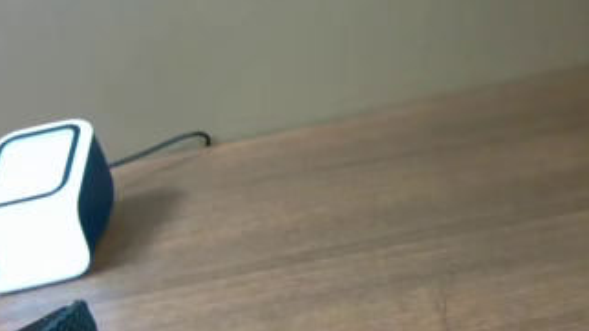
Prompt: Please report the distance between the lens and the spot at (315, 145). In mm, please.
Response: 590 mm

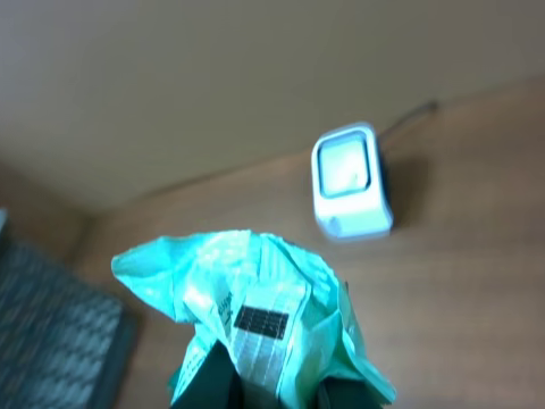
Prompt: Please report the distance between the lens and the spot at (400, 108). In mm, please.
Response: 548 mm

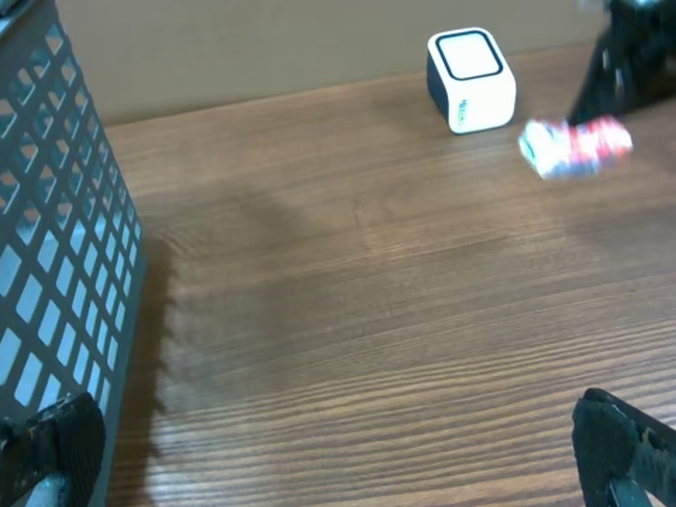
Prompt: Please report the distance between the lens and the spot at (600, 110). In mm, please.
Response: 374 mm

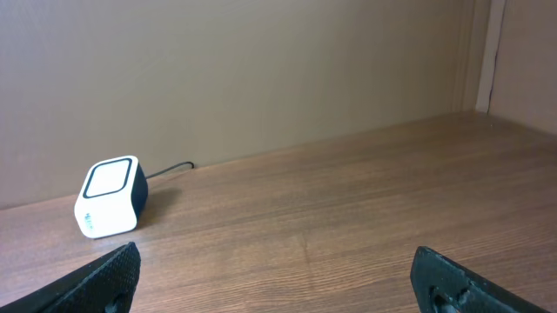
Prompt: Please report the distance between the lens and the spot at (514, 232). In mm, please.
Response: 315 mm

